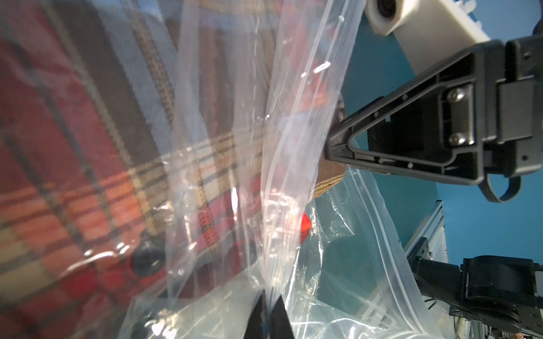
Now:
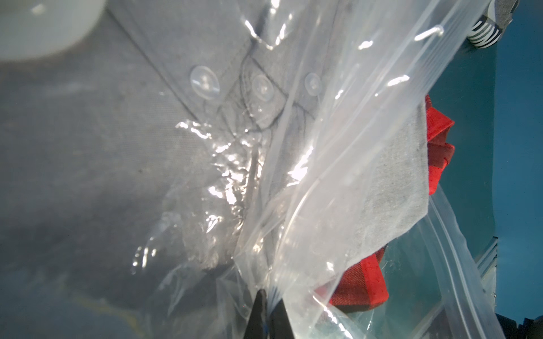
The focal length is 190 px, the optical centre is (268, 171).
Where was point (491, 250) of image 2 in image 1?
[437, 212]
